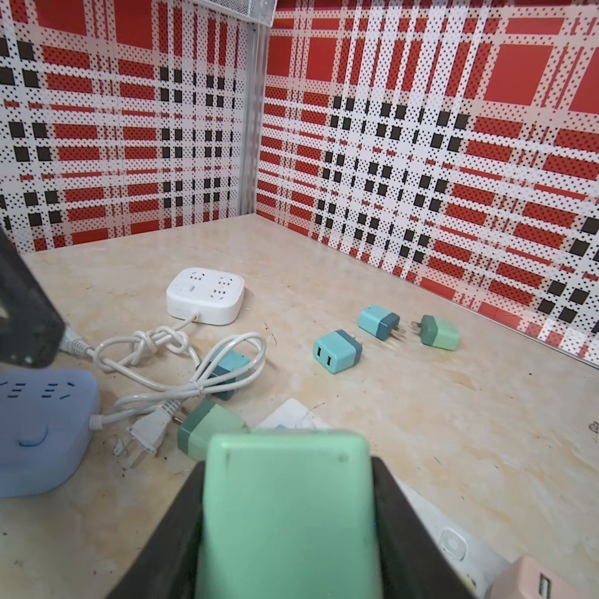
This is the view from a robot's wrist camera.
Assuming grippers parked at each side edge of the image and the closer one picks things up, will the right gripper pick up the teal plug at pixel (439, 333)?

Yes.

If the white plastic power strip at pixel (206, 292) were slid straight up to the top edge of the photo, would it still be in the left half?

Yes.

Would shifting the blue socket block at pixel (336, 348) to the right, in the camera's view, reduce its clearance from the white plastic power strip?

No.

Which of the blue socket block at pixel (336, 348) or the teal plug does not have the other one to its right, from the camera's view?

The teal plug.

